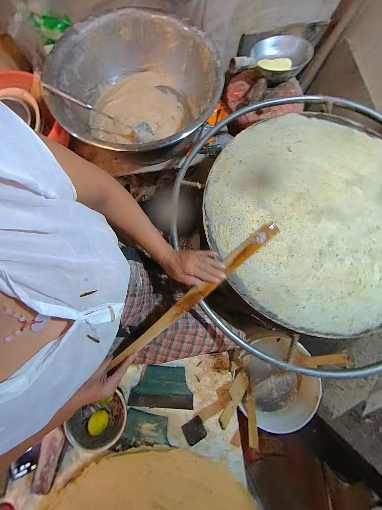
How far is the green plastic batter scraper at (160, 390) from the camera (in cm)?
54.4
